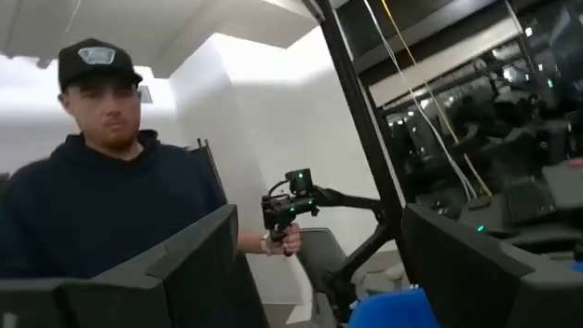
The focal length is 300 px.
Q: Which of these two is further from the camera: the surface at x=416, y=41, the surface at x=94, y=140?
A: The surface at x=416, y=41.
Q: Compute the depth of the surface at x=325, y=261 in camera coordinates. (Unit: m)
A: 1.39 m.
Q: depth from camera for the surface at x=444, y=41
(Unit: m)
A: 2.97 m.
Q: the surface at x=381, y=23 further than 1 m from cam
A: Yes.
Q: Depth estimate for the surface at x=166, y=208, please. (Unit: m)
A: 0.70 m.
